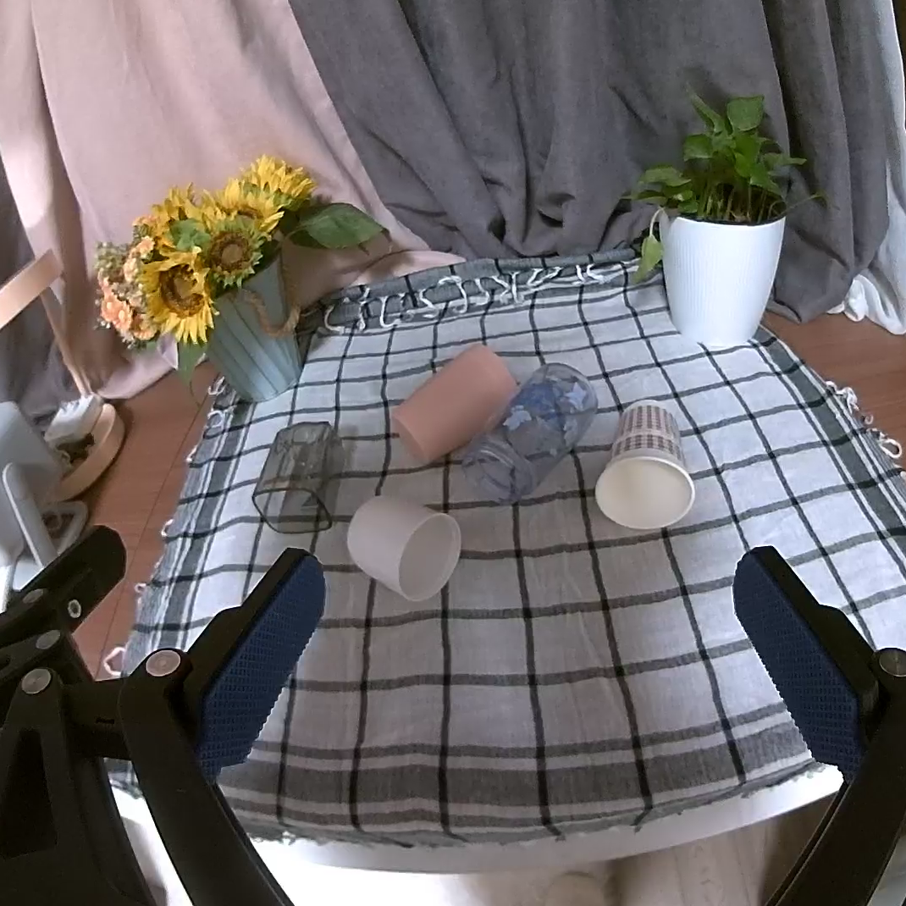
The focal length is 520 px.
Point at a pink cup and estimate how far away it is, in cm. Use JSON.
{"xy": [461, 401], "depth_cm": 46.6}
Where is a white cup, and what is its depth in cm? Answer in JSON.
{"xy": [400, 543], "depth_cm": 33.3}
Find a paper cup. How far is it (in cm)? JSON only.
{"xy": [645, 489], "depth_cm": 37.5}
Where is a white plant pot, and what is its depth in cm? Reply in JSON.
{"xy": [715, 267], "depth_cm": 49.4}
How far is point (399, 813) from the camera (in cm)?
24.4
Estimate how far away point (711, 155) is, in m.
0.422
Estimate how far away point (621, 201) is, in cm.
62.8
